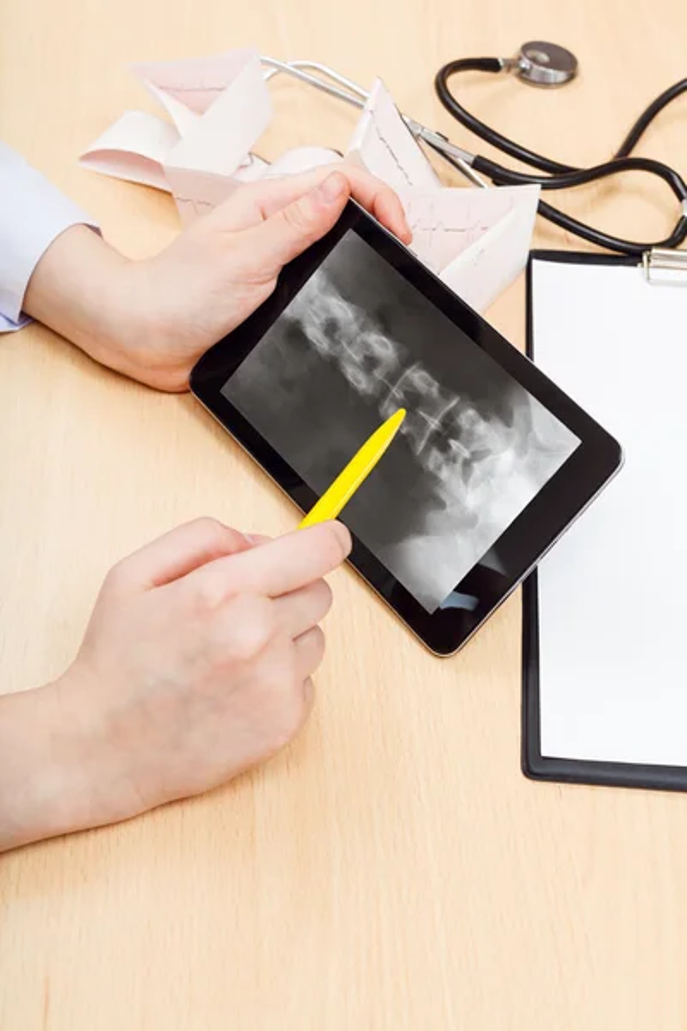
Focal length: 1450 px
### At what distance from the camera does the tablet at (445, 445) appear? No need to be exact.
75 centimeters

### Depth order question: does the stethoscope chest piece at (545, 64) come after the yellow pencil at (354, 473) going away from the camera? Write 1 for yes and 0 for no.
1

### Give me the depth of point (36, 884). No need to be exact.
68 centimeters

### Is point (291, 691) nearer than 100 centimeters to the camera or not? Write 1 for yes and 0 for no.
1

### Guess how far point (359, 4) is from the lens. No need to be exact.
99 centimeters

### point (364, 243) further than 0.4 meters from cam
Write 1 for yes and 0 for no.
1

